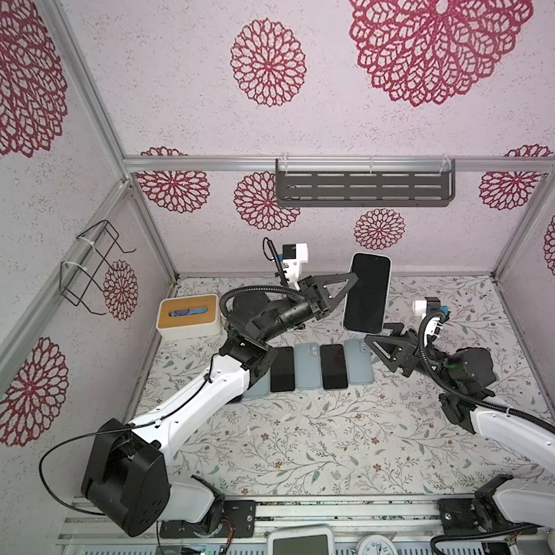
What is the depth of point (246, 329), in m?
0.53
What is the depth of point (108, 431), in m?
0.43
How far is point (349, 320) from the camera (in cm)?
62.1
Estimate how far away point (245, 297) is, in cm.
54.4
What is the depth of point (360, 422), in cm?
90.0
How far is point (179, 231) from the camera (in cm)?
112.7
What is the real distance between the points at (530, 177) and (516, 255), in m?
0.27
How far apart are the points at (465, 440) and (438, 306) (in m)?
0.45
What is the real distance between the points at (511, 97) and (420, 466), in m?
0.92
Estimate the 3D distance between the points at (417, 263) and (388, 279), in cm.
68.8
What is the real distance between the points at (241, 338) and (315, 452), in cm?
40.6
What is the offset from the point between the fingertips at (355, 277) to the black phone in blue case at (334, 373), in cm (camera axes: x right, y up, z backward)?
-2.4, -24.2, -34.7
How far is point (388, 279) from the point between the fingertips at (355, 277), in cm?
6.0
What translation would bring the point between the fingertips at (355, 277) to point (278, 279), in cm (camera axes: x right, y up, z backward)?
-14.2, -0.4, -0.1
